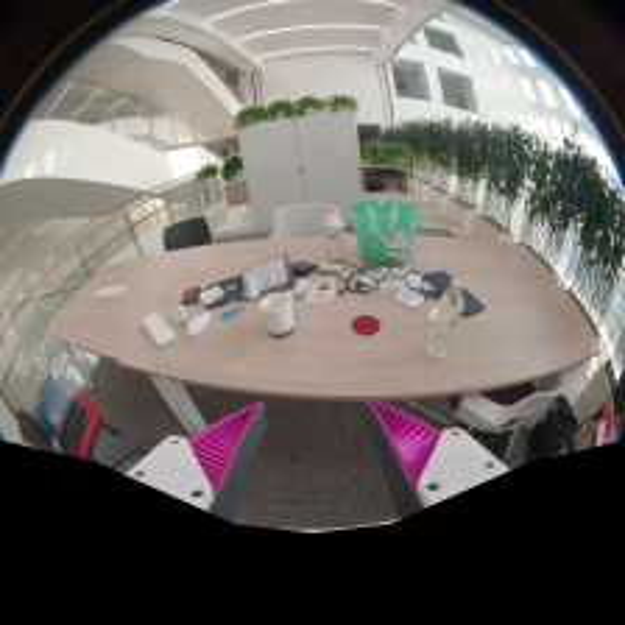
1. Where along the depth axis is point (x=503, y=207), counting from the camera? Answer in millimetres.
2211 mm.
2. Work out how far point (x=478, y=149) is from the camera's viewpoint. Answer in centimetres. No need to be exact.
217 cm.
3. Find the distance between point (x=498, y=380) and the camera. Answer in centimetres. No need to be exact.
49 cm.
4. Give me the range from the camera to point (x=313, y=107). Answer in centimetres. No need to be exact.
235 cm.
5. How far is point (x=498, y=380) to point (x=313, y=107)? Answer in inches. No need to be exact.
136 in.
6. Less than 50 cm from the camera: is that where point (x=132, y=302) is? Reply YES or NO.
NO.
